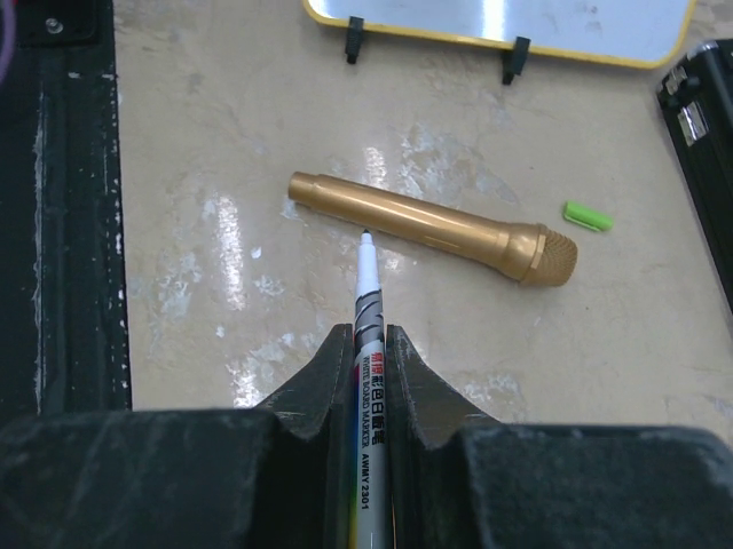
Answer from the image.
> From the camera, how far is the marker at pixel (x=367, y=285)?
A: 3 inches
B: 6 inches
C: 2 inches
B
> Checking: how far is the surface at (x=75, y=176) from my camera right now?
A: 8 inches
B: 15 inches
B
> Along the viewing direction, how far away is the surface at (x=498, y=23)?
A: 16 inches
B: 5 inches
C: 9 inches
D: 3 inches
A
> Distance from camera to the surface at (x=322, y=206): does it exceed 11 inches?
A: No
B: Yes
B
